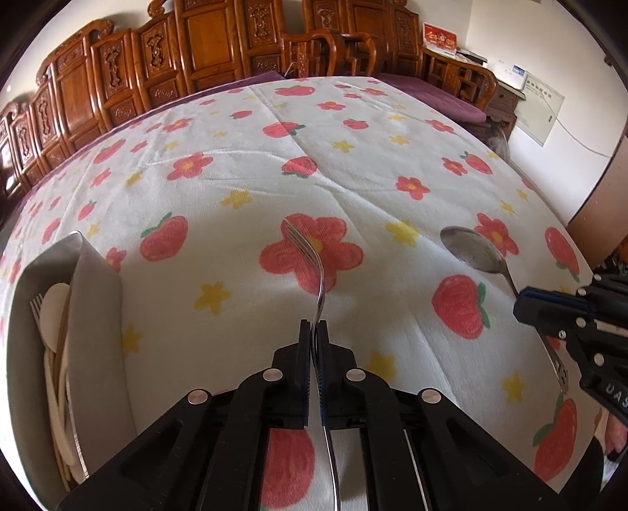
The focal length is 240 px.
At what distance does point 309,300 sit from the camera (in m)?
0.147

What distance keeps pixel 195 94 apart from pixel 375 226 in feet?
3.442

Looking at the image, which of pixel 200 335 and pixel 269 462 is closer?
pixel 269 462

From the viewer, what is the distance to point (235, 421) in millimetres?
56

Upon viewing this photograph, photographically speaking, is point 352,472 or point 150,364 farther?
point 150,364

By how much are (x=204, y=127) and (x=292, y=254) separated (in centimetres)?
27.3

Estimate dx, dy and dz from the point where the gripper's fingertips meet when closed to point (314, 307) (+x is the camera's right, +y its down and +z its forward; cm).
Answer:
(0.1, -1.0, 1.4)

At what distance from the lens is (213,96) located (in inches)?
14.98

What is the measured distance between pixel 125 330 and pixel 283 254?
13.1 cm

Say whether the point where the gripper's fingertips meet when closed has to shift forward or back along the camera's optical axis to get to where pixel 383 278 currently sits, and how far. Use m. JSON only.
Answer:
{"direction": "forward", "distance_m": 0.026}

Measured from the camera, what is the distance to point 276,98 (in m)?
0.345

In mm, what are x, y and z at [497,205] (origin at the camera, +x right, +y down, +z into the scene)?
(207, -69, 207)

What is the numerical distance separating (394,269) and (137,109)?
1.233 m

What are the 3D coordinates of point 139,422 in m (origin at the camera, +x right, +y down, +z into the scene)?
(-0.109, 0.097, 0.097)

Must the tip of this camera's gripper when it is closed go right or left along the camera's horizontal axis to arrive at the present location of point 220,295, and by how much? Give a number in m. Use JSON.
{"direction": "left", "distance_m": 0.060}

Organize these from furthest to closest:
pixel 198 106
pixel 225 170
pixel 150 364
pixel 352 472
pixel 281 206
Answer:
pixel 198 106
pixel 225 170
pixel 281 206
pixel 150 364
pixel 352 472

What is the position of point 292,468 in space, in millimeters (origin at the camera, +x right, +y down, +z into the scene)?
(-11, 105, 94)

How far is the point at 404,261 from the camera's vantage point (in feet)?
0.537

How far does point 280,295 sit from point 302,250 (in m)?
0.037

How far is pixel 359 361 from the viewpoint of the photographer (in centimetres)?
12.6

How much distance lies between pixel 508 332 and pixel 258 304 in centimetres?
18.1

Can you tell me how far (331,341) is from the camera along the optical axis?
13.3 cm

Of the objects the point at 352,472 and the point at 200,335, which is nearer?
the point at 352,472

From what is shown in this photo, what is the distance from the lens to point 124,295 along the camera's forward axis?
0.471 feet

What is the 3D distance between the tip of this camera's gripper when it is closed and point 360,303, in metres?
0.035

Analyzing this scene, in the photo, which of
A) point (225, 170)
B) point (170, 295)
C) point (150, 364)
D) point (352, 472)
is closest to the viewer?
point (352, 472)

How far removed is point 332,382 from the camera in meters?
0.077
